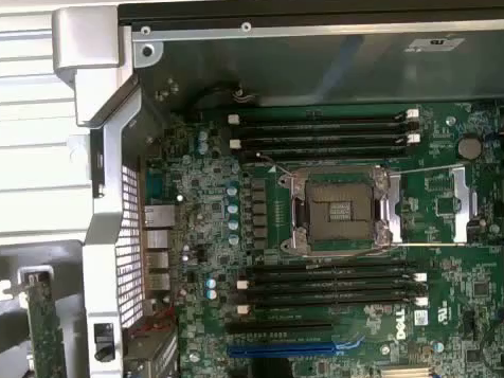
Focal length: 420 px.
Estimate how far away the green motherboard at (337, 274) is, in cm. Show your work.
True span ≈ 28.8 cm
Edge pixels: (170, 275), (503, 274)
Span in the image = √((503 − 170)² + (275 − 274)²) = 333 px
Depth = focal length × true span / span in the image = 420 × 28.8 / 333 = 36.3 cm
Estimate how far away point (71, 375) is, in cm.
37.4
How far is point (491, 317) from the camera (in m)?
0.36
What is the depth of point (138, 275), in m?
0.31
